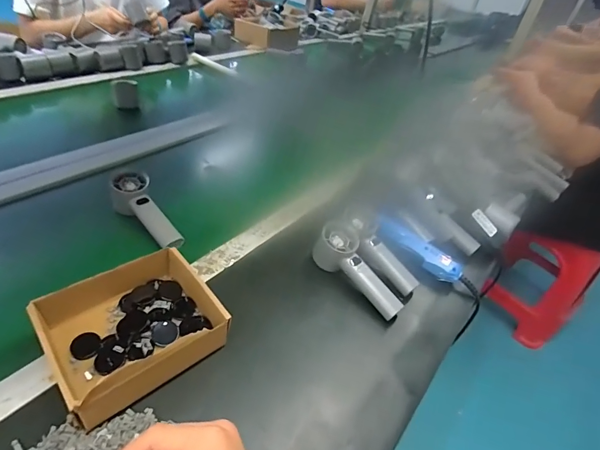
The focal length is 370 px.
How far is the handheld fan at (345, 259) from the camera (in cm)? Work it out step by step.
Opposite edges: (320, 232), (397, 313)
True size ≈ 16.4 cm
Size in pixels = √((397 - 320)² + (313 - 232)²) = 112 px
Depth = focal length × true size / size in pixels = 370 × 16.4 / 112 = 54.2 cm
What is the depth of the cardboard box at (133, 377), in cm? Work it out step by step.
Opposite edges: (54, 379), (206, 283)
True size ≈ 20.1 cm
Size in pixels = √((206 - 54)² + (379 - 283)²) = 180 px
Depth = focal length × true size / size in pixels = 370 × 20.1 / 180 = 41.3 cm
